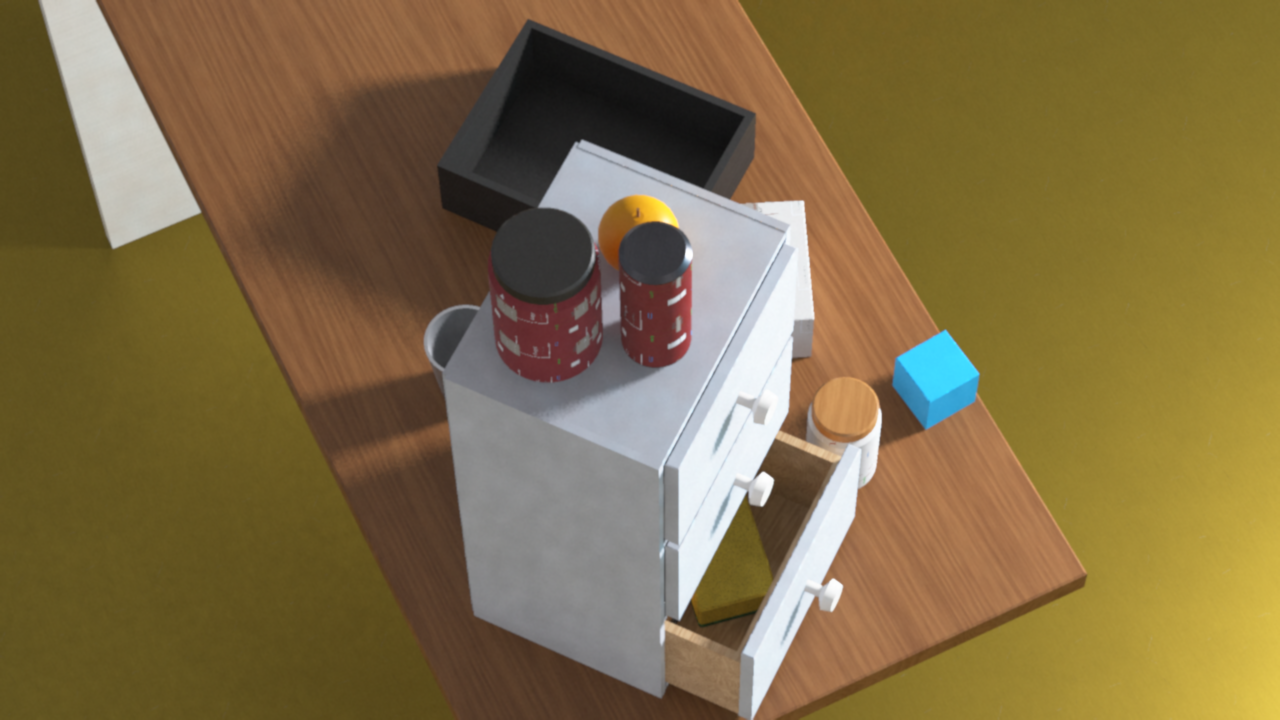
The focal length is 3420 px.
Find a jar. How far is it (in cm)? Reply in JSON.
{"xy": [846, 421], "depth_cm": 290.5}
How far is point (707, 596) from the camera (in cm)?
289.8
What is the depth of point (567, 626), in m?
2.865
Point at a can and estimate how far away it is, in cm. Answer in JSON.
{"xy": [655, 293], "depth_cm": 246.1}
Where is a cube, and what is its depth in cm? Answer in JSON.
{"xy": [935, 379], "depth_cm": 298.8}
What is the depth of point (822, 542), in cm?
286.2
